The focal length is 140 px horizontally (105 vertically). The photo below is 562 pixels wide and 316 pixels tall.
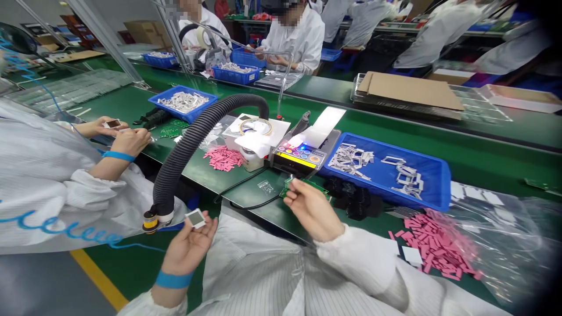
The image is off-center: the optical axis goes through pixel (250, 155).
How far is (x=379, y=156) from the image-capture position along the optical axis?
0.409 meters

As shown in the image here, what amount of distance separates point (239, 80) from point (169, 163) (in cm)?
79.9

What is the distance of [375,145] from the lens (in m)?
0.393

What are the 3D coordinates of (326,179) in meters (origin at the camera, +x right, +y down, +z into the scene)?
(0.207, 0.088, 0.375)

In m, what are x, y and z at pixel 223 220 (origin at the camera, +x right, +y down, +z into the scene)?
(-0.092, 0.293, 0.470)

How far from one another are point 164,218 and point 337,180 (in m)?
0.403

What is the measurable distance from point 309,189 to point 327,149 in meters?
0.123

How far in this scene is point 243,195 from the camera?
1.201 feet

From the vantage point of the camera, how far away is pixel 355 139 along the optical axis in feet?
1.342

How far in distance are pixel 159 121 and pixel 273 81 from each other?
644 mm

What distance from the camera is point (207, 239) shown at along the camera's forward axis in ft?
0.922

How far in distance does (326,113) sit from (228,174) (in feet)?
1.014

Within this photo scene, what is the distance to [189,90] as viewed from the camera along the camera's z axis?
62.1 centimetres

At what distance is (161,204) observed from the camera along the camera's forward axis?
0.713 feet

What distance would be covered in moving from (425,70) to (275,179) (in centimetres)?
390.7

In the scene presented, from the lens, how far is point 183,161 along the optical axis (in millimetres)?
190

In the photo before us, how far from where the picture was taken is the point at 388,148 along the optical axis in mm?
381

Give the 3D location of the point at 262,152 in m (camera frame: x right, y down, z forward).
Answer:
(0.027, -0.011, 0.322)
